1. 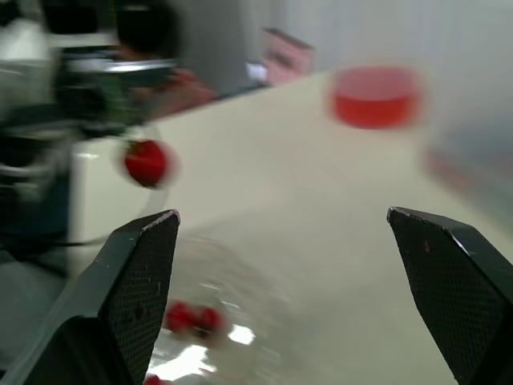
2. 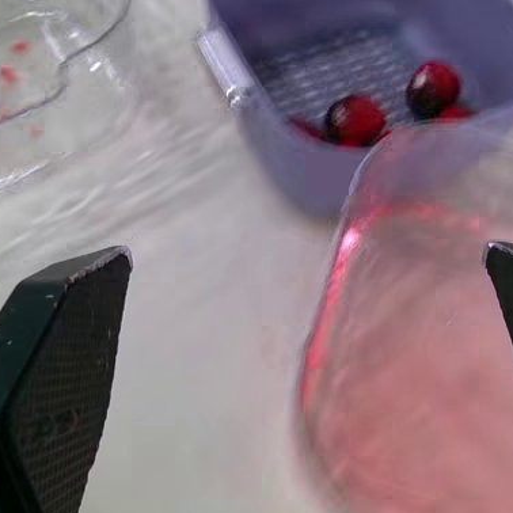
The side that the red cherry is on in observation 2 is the right.
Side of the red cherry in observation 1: left.
